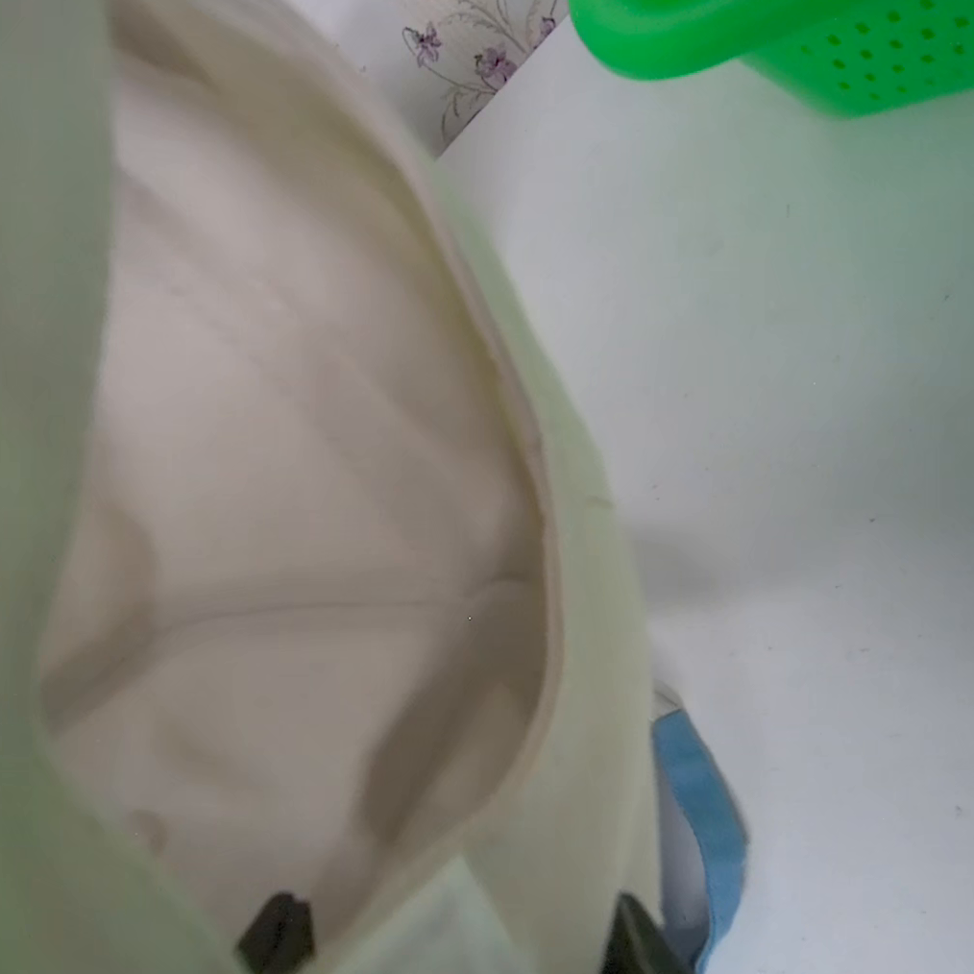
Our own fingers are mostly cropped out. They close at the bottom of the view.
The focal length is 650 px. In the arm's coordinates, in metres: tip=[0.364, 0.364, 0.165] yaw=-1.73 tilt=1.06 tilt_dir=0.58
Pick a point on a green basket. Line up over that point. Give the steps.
Green basket: at (864, 48)
Where the gripper would land: (855, 830)
Error right in the image: about 0.043 m
Error up in the image: about 0.197 m
Image right, in the arm's axes = (cos(yaw), sin(yaw)) = (cos(-1.73), sin(-1.73)) = (-0.159, -0.987)
Image up, in the arm's axes = (-sin(yaw), cos(yaw)) = (0.987, -0.159)
Move = error right * image right + error up * image up = 0.043 * (-0.159, -0.987) + 0.197 * (0.987, -0.159) = (0.188, -0.074) m
Goal = tip + move = (0.364, 0.364) + (0.188, -0.074) = (0.552, 0.290) m
Length of the move = sqrt(0.188^2 + (-0.074)^2) = 0.202 m
Lined up to begin with (within 0.02 m)? 0.202 >= 0.02, so no
